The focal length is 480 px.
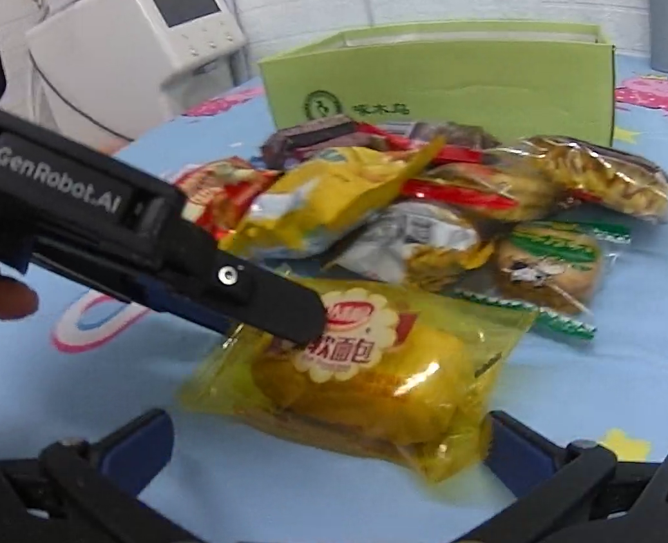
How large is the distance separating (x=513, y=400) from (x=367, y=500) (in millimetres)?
65

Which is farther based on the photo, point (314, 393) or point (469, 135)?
point (469, 135)

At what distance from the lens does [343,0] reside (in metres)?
0.81

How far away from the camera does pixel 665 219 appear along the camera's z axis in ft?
0.65

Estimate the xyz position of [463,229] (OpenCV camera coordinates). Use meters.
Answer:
(0.058, -0.019, 0.211)

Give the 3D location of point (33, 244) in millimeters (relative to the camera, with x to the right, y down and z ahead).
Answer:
(-91, -9, 124)

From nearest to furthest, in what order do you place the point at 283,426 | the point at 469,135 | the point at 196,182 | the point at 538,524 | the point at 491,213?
the point at 538,524
the point at 283,426
the point at 491,213
the point at 469,135
the point at 196,182

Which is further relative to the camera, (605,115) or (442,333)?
(605,115)

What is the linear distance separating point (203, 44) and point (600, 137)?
30.28 inches

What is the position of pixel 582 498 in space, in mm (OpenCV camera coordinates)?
(41, 37, 66)

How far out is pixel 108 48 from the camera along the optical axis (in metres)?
0.80

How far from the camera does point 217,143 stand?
0.52 m

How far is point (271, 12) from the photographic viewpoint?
887 millimetres

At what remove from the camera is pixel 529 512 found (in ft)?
0.21

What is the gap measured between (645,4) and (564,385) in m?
0.77

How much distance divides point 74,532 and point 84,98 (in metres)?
1.08

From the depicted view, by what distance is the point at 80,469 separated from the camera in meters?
0.07

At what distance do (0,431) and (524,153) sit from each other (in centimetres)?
31.6

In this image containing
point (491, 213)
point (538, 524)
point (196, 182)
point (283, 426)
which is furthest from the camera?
point (196, 182)

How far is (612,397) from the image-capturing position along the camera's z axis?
0.15m

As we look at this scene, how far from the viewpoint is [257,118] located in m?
0.57

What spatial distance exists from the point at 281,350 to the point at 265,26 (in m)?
0.94
